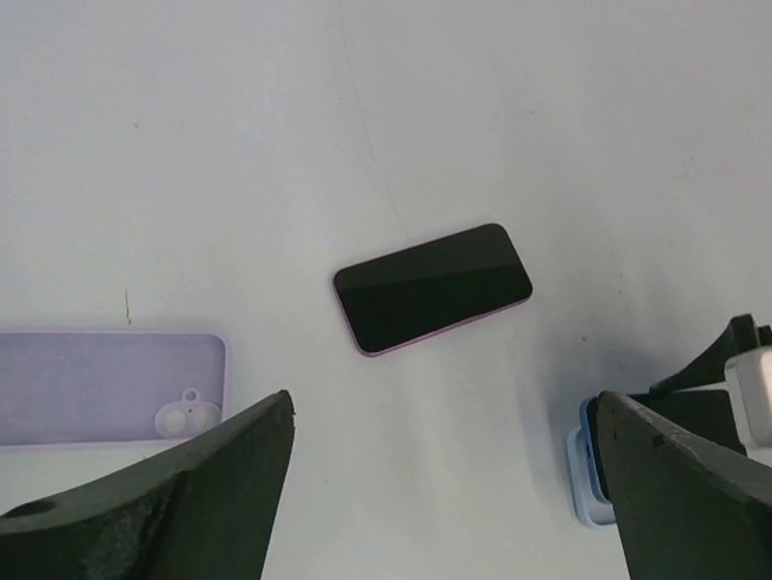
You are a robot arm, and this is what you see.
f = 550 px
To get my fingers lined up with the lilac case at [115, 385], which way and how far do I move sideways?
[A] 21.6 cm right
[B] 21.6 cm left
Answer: B
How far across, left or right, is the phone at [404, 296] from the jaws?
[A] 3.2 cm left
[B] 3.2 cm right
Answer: A
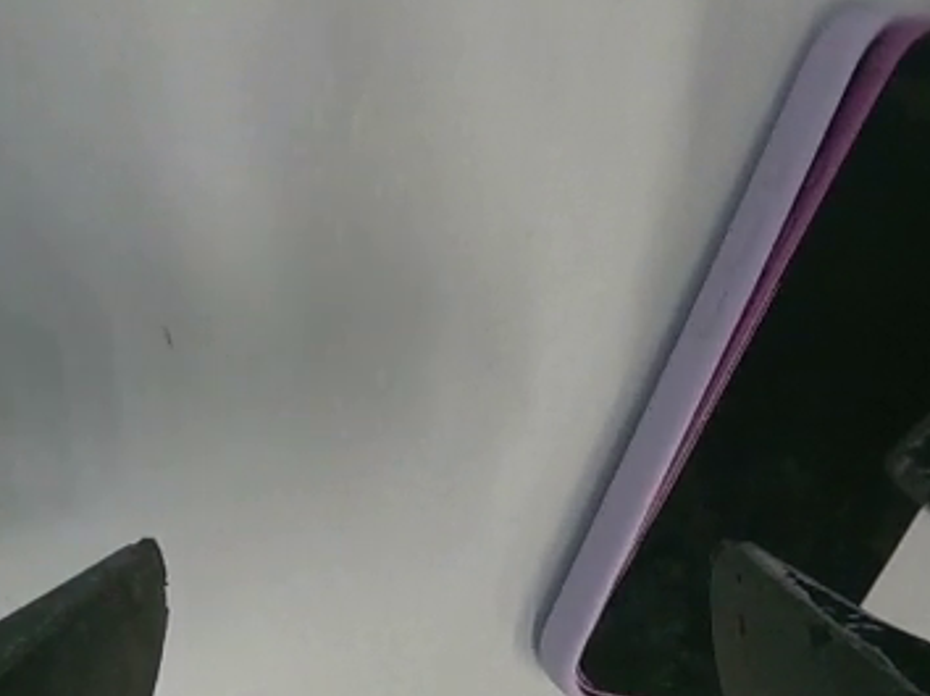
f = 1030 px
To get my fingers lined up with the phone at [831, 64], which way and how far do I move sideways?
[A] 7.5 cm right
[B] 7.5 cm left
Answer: A
